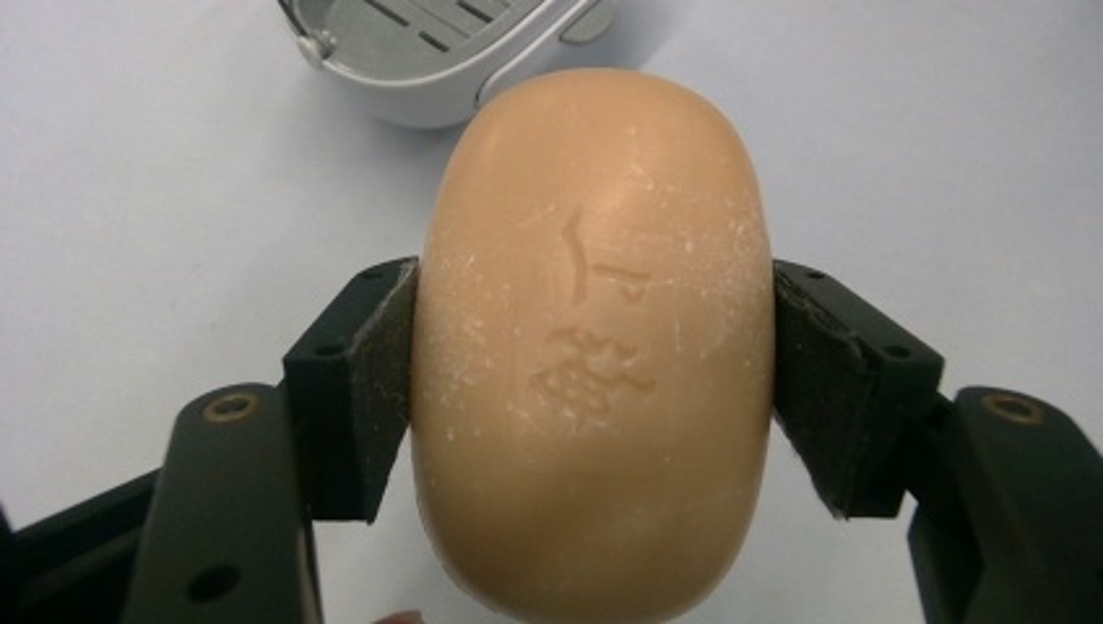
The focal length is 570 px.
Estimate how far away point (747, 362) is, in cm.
8.7
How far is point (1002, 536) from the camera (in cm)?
5.4
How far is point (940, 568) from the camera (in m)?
0.067
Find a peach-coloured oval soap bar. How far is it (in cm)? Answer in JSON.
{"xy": [594, 318], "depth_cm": 7.9}
